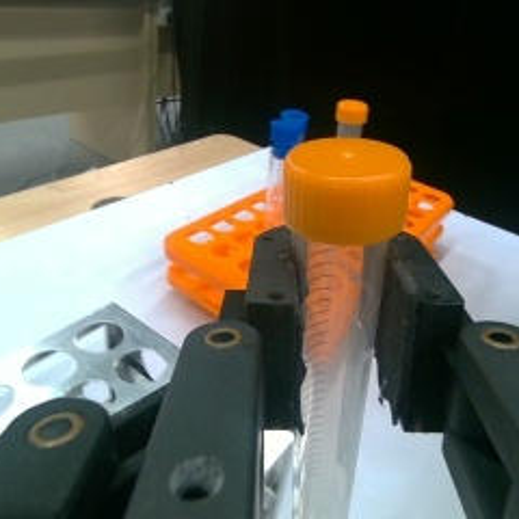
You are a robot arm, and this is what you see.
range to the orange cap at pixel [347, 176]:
7.8 centimetres.
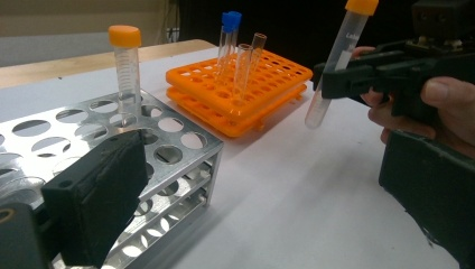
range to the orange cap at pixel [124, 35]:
16.4 centimetres.
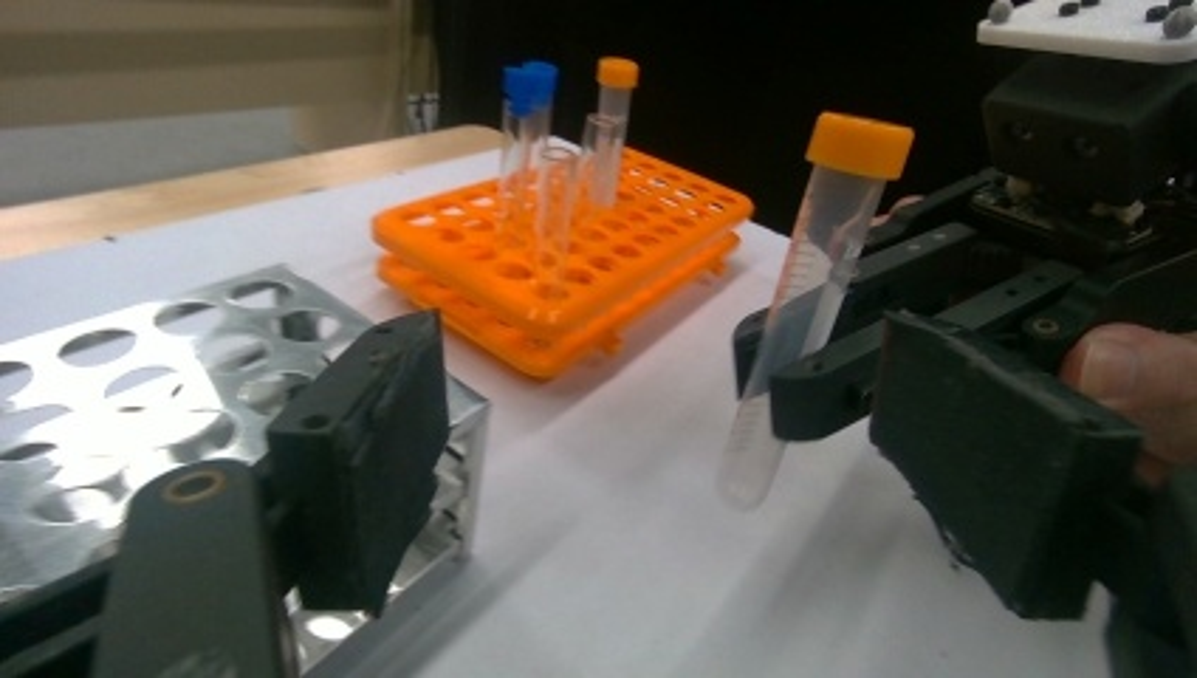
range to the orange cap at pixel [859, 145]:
13.6 centimetres.
